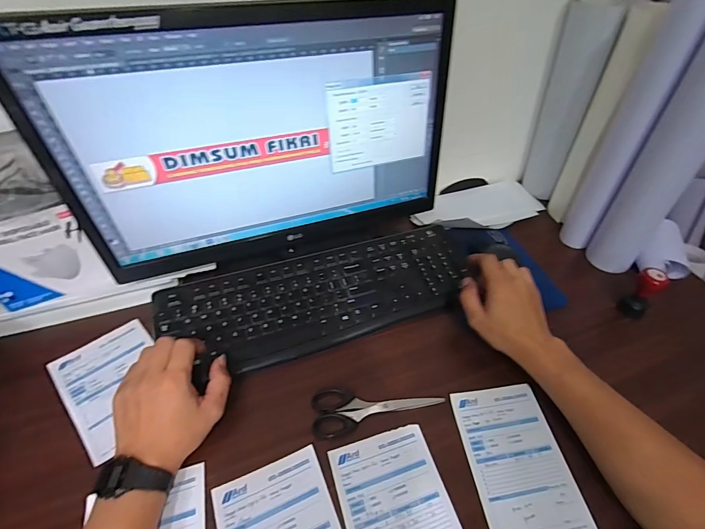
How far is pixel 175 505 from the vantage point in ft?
1.263

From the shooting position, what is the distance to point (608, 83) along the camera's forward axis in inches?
21.31

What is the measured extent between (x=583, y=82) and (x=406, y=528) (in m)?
0.652

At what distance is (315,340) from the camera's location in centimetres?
50.4

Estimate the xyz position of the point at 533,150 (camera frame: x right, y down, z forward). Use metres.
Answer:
(0.349, -0.217, 0.717)

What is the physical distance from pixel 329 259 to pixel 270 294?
0.103 metres

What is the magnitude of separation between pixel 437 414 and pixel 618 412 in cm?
18.9

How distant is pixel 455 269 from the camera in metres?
0.572

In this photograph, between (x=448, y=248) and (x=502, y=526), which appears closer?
(x=502, y=526)

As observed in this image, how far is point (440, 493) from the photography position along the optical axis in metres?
0.378

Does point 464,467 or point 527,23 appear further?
point 527,23

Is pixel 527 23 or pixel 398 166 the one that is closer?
pixel 398 166

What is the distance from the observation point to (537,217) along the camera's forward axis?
705 millimetres

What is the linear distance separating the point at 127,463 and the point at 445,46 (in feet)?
1.783

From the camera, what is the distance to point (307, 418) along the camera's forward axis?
0.439m

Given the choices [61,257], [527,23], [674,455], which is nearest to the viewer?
[674,455]

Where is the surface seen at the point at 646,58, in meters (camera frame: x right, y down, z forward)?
(0.369, -0.257, 0.459)

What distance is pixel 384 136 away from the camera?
19.54 inches

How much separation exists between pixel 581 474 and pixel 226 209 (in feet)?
1.693

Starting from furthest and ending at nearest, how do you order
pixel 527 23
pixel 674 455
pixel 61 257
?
pixel 527 23
pixel 61 257
pixel 674 455

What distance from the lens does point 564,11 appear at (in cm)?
56.0

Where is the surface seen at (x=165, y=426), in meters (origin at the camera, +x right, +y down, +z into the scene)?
(-0.178, 0.157, 0.384)

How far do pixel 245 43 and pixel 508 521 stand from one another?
1.744ft
